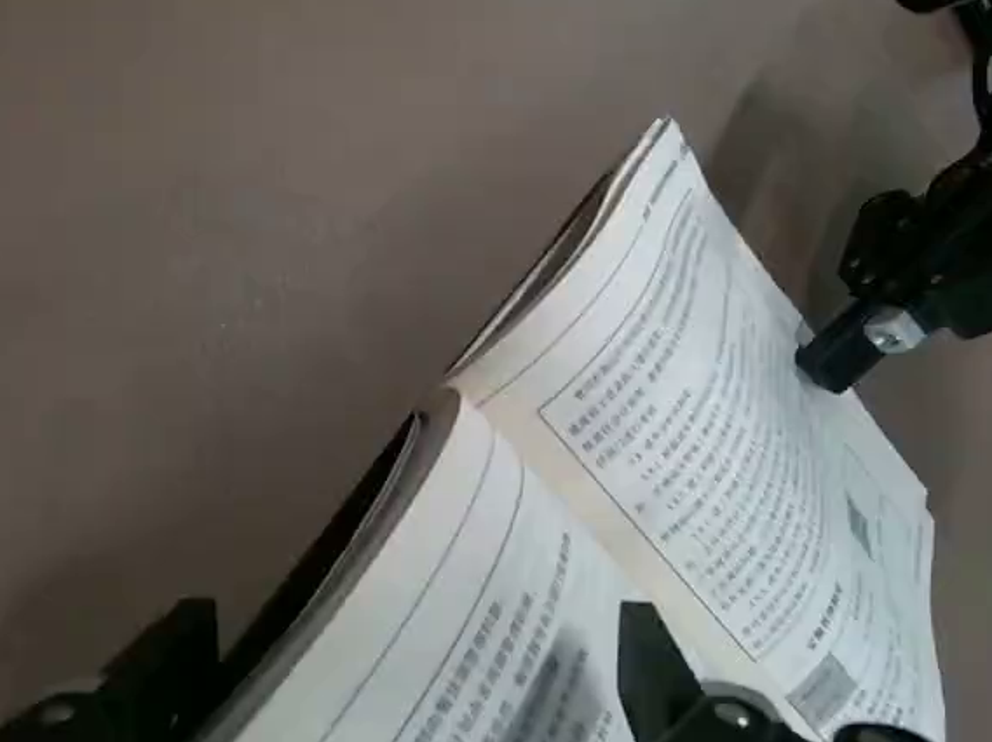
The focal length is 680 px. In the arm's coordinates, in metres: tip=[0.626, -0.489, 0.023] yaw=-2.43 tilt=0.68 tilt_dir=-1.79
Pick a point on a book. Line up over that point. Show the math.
Book: at (628, 443)
Spot straight below the gripper: (423, 611)
Offset right in the image ~ 0.067 m
Offset up in the image ~ 0.045 m
Image right, in the arm's axes = (cos(yaw), sin(yaw)) = (cos(-2.43), sin(-2.43)) = (-0.757, -0.653)
Image up, in the arm's axes = (-sin(yaw), cos(yaw)) = (0.653, -0.757)
Move = offset right * image right + offset up * image up = 0.067 * (-0.757, -0.653) + 0.045 * (0.653, -0.757) = (-0.021, -0.078) m
Goal = tip + move = (0.626, -0.489) + (-0.021, -0.078) = (0.605, -0.567) m
Distance to move = sqrt((-0.021)**2 + (-0.078)**2) = 0.081 m
Lined up before moving (within 0.02 m)? 0.081 >= 0.02, so no
